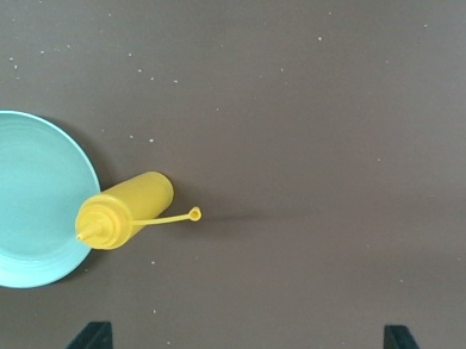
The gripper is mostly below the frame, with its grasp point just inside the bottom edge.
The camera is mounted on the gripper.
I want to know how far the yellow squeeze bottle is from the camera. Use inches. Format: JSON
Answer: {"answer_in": 15.0}
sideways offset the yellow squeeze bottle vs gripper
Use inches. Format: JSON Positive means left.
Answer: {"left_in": 5.0}
